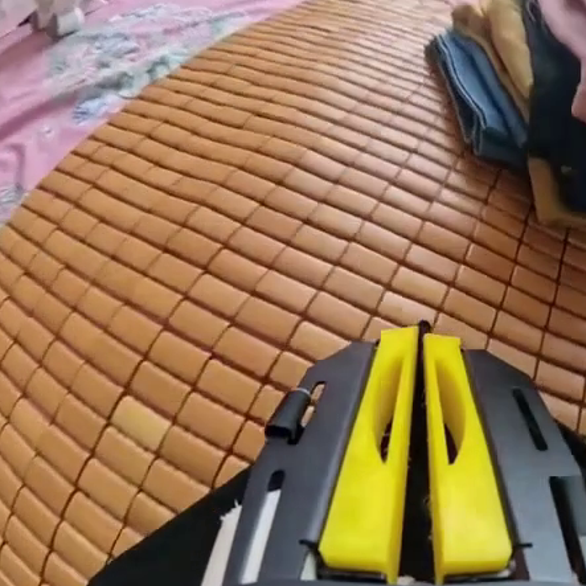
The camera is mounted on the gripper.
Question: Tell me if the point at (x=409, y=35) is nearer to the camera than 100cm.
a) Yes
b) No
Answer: a

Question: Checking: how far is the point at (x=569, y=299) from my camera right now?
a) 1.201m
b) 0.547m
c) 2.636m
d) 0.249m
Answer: d

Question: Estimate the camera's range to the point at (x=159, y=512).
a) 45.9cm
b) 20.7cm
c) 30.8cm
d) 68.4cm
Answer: b

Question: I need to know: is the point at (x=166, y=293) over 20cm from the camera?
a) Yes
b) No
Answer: a

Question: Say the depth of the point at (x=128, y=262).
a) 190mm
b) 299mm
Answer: b

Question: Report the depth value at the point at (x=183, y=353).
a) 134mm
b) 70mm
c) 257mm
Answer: c

